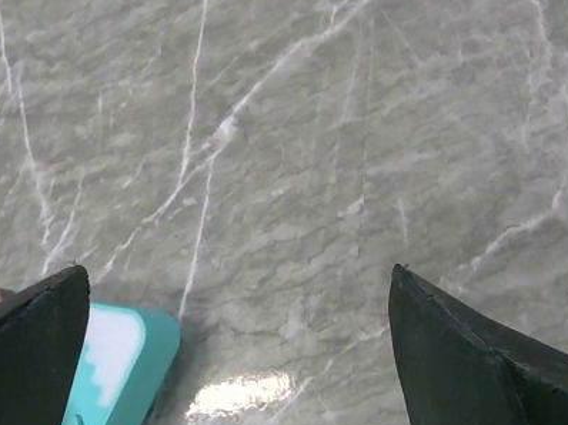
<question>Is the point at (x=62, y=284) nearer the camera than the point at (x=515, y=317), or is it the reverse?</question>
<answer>The point at (x=62, y=284)</answer>
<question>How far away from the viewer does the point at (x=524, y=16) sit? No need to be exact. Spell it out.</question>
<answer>Fourteen inches</answer>
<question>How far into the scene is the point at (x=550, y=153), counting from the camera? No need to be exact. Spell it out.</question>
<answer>Twelve inches</answer>
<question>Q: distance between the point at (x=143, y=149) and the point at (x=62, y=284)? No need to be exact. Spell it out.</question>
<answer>Ten inches</answer>
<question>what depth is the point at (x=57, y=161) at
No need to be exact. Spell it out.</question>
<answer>Sixteen inches</answer>
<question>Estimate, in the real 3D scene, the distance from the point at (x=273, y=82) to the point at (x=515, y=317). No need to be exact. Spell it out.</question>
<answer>Eight inches</answer>
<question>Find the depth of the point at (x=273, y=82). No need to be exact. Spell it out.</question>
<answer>Fifteen inches</answer>
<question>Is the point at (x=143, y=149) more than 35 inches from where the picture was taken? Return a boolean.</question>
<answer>False</answer>
